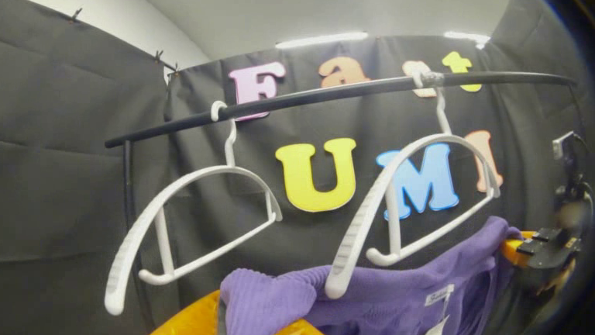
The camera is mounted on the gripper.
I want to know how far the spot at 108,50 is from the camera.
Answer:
About 79.0 centimeters.
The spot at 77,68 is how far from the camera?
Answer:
About 61.5 centimeters.
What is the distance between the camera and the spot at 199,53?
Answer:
About 226.5 centimeters.
